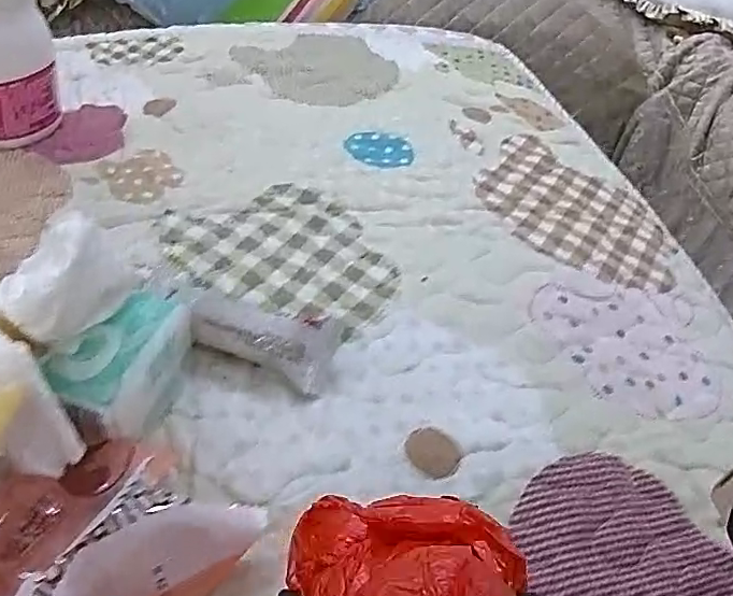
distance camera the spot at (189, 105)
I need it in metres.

0.394 metres

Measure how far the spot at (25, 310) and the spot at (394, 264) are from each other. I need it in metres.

0.173 metres

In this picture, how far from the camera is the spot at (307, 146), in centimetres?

37.4 centimetres

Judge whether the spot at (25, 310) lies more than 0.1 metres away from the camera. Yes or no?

yes

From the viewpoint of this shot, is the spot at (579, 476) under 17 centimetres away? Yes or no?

no

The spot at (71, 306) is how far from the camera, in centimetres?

19.3 centimetres

